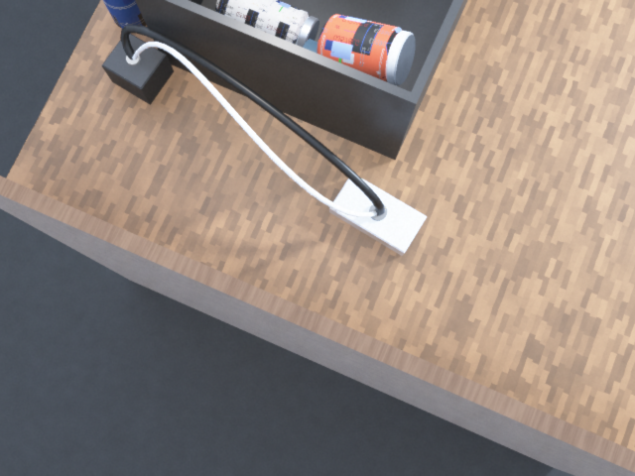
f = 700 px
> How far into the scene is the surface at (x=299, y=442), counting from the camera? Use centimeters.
181.1 centimeters
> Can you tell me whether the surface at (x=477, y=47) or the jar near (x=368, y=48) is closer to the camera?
The jar near (x=368, y=48)
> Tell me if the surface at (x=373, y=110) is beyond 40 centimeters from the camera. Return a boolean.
True
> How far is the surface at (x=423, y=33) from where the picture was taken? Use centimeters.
110.8 centimeters
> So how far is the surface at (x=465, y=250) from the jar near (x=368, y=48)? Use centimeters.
33.1 centimeters
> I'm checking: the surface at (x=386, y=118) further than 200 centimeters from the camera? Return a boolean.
False
